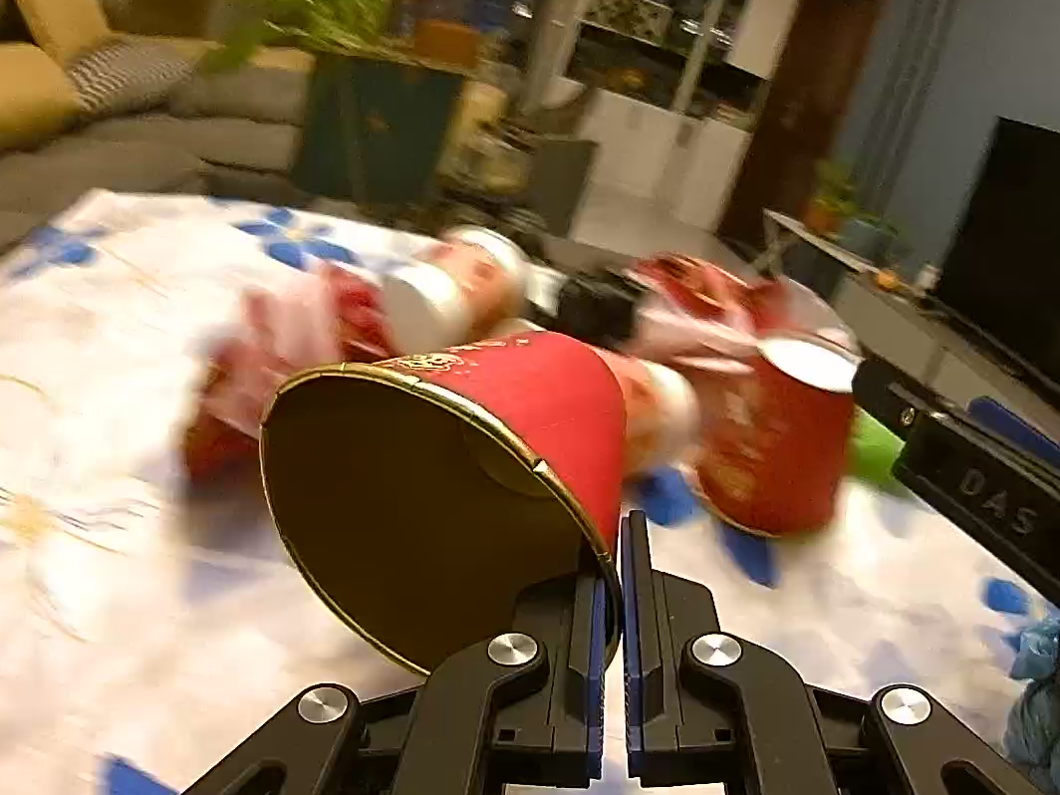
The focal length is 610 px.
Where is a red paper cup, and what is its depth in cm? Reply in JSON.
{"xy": [773, 456], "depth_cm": 26.1}
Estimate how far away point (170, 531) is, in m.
0.162
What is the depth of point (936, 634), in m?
0.235
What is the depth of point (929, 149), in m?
2.524
